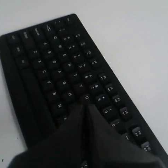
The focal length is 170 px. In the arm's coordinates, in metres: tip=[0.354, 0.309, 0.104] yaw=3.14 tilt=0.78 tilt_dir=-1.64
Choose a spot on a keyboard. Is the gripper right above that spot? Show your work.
Keyboard: at (40, 66)
Going straight down, the gripper lands at: (75, 139)
Error right in the picture ≈ -0.053 m
Error up in the picture ≈ 0.099 m
Picture right, in the arm's axes = (cos(yaw), sin(yaw)) = (cos(3.14), sin(3.14)) = (-1.000, 0.002)
Picture up, in the arm's axes = (-sin(yaw), cos(yaw)) = (-0.002, -1.000)
Move = error right * picture right + error up * picture up = -0.053 * (-1.000, 0.002) + 0.099 * (-0.002, -1.000) = (0.053, -0.099) m
Target = tip + move = (0.354, 0.309) + (0.053, -0.099) = (0.407, 0.210) m
Length of the move = sqrt(0.053^2 + (-0.099)^2) = 0.112 m
Lined up (within 0.02 m)? 0.112 >= 0.02, so no
